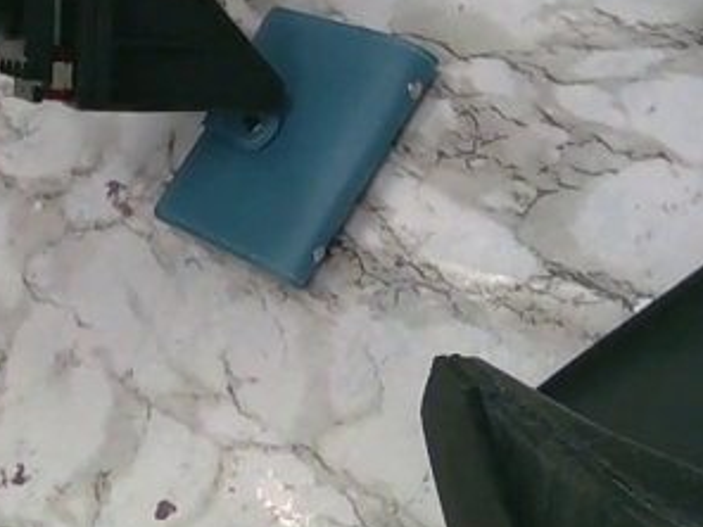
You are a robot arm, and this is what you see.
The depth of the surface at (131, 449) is 37.0 cm.
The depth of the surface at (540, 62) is 35.7 cm.
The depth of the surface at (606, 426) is 28.1 cm.
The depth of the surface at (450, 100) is 36.7 cm.
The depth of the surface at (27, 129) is 46.3 cm.
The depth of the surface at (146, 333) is 38.7 cm.
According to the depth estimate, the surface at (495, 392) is 12.8 cm from the camera.
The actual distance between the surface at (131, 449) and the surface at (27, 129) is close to 19.0 cm.
